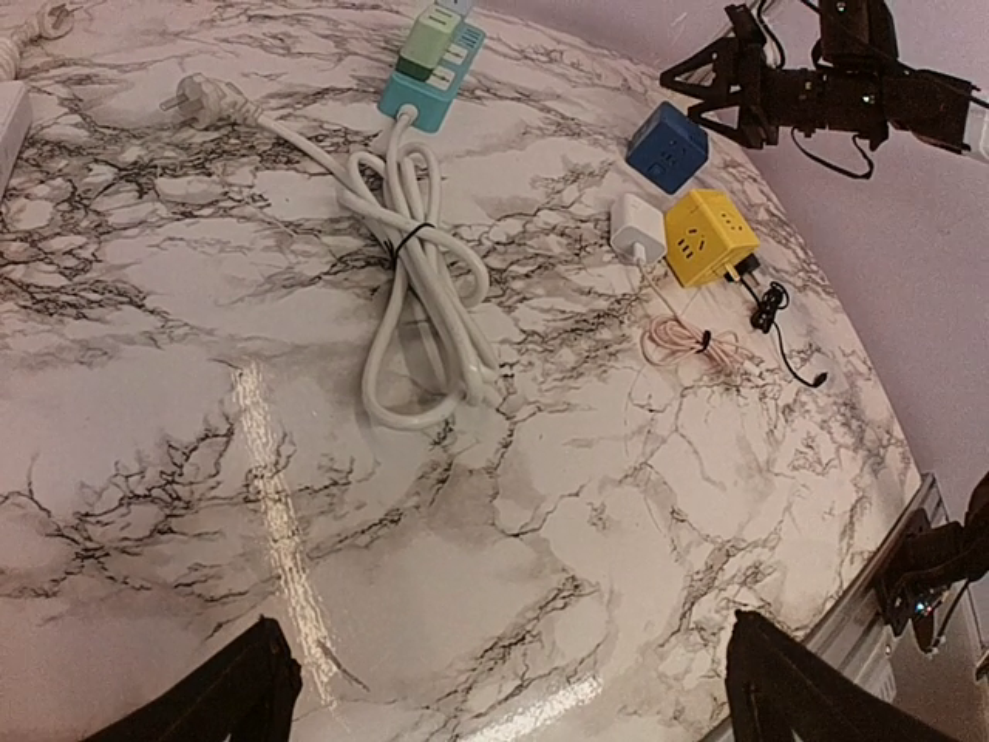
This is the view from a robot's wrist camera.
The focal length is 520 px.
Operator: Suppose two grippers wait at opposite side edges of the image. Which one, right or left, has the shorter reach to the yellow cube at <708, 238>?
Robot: right
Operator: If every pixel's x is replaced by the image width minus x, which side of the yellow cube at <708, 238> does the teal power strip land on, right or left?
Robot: right
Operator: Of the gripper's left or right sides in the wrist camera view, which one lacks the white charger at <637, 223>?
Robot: left
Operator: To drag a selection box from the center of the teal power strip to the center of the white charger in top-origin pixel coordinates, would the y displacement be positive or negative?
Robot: positive
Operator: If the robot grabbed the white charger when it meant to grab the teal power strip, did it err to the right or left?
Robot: right
